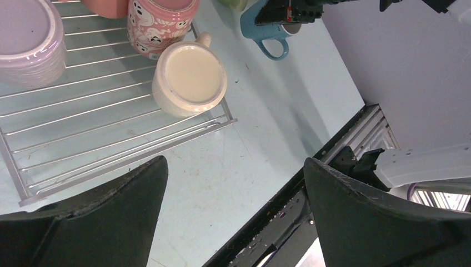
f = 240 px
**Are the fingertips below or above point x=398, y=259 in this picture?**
In the picture, the fingertips are above point x=398, y=259.

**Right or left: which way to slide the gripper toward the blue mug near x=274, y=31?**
For alignment with the blue mug near x=274, y=31, the direction of travel is right.

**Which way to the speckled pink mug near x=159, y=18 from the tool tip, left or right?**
To center on the speckled pink mug near x=159, y=18, the arm must translate left.

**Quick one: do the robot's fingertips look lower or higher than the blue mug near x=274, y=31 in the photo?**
In the photo, the robot's fingertips appear lower than the blue mug near x=274, y=31.

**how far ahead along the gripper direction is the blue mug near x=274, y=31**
The forward distance from the fingertips along the tool axis to the blue mug near x=274, y=31 is 0.332 m.

